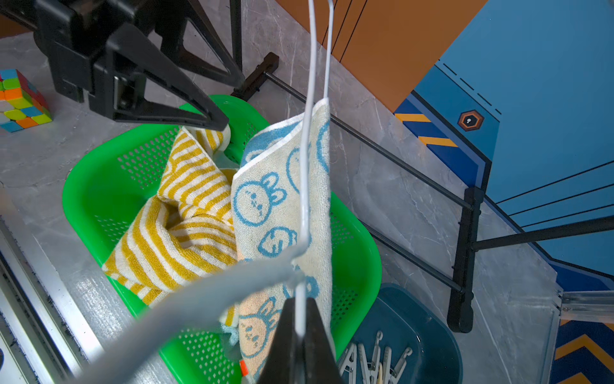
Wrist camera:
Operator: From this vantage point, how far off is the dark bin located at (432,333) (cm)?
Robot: About 34.2 cm from the camera.
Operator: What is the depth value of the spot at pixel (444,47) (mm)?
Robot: Estimated at 433 mm.
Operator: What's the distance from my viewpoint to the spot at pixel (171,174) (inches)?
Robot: The depth is 10.7 in.
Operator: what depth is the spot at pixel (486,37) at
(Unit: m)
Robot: 0.386 m or so.
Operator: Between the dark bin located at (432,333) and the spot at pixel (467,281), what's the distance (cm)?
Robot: Roughly 14.1 cm in a straight line.
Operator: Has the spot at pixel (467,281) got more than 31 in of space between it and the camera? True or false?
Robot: False.
